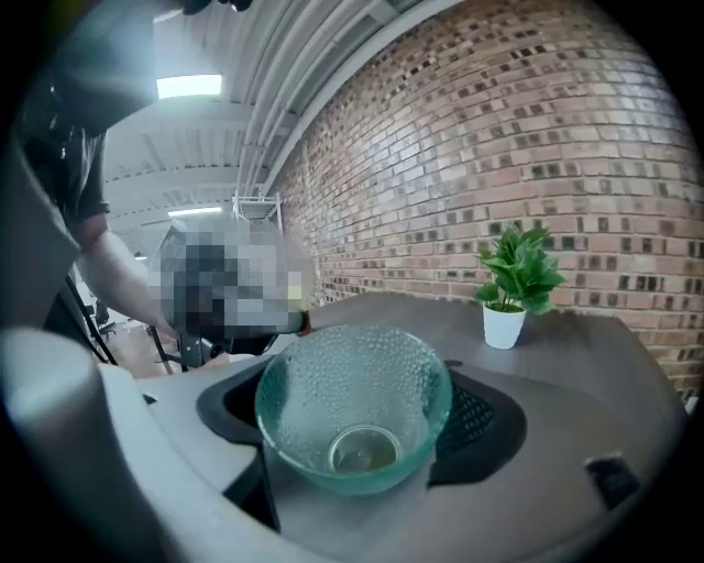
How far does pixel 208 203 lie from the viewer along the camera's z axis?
129.54 inches

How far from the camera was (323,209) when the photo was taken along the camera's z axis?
130.5 cm

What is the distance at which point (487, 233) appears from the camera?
1.640 ft

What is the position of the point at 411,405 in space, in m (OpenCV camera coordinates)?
(0.033, 0.069, 0.073)

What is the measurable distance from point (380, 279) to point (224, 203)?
485.8 cm

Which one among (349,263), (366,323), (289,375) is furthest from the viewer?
(349,263)

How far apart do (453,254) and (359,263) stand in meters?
0.60

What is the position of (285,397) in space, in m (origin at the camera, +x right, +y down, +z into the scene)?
(-0.034, 0.061, 0.070)

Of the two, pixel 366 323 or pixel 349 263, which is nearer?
pixel 366 323

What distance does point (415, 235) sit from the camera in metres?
0.74

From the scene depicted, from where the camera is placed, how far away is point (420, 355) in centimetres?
8.2

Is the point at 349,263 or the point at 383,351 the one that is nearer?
the point at 383,351

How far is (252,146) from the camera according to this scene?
1.56 metres

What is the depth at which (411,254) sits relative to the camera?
30.62 inches

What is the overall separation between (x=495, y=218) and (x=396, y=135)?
0.63 meters

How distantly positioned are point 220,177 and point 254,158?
1.14 meters

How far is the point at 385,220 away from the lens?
86.1 cm
